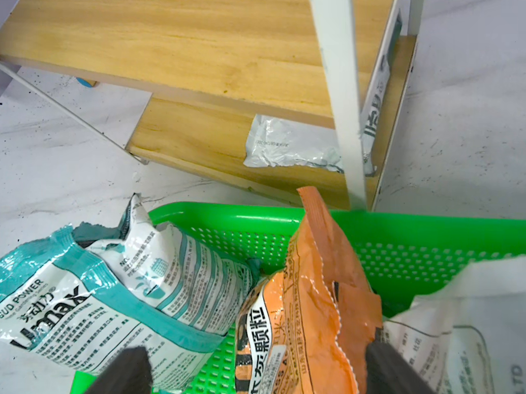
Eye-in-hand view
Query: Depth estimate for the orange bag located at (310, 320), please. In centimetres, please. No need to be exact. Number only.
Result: 18
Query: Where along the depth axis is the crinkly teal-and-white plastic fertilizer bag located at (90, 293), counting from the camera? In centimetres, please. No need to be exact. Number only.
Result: 20
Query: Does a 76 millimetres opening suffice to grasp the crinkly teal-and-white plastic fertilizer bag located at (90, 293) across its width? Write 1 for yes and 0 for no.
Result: 0
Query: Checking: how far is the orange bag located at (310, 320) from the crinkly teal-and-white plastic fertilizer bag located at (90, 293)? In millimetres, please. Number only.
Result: 127
